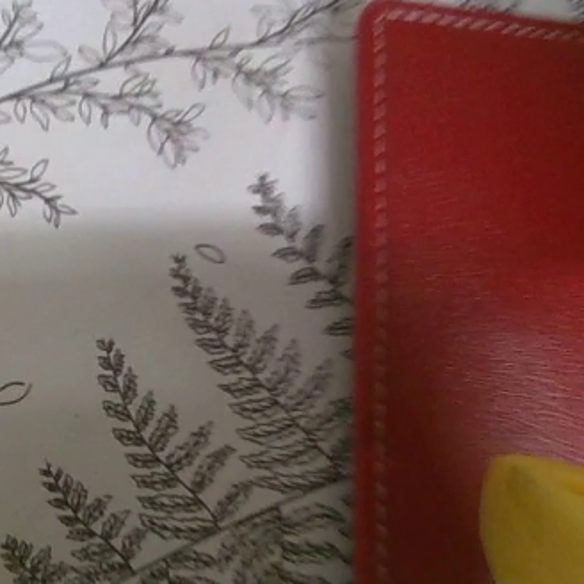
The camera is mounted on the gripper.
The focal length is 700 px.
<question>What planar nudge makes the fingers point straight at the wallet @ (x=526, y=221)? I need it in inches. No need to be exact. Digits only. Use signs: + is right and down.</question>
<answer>[+2, -1]</answer>
